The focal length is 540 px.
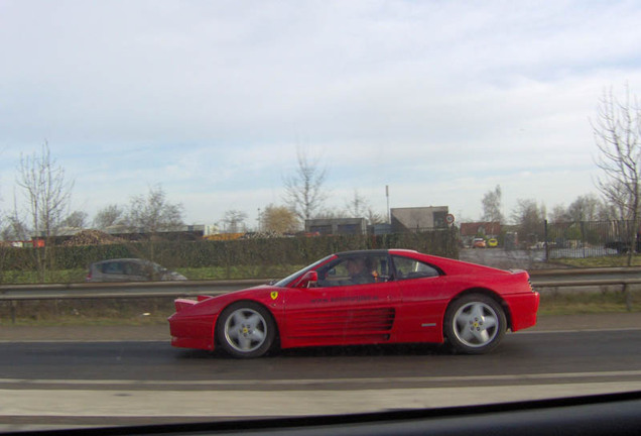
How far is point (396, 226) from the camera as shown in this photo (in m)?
17.7

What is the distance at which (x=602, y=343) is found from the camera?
22.5 ft

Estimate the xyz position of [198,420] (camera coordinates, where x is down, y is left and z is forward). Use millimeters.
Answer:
(1358, 823, 3631)

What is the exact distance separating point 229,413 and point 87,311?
28.8 feet

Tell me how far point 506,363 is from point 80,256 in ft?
50.3

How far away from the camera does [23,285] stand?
486 inches

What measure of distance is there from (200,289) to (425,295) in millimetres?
6398

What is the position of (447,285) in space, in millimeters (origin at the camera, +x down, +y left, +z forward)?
(786, -1495, 6332)

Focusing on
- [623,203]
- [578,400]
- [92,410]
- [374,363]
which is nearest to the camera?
[578,400]

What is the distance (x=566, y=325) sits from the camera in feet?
27.8

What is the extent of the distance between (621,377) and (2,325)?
34.6 ft

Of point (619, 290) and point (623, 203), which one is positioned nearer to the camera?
point (619, 290)

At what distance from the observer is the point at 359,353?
257 inches

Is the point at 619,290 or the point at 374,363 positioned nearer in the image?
the point at 374,363

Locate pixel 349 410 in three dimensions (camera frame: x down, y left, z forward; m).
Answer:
(1.34, -0.20, 3.76)

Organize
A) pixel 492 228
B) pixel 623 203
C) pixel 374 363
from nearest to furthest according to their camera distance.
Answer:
pixel 374 363
pixel 623 203
pixel 492 228

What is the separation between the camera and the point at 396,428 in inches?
114

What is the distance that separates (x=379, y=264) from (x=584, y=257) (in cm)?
1152

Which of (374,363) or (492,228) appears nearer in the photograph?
(374,363)

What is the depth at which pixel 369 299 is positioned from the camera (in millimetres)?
6254

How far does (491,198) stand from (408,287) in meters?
34.1

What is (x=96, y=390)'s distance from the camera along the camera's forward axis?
5102mm

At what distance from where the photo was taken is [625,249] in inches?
582
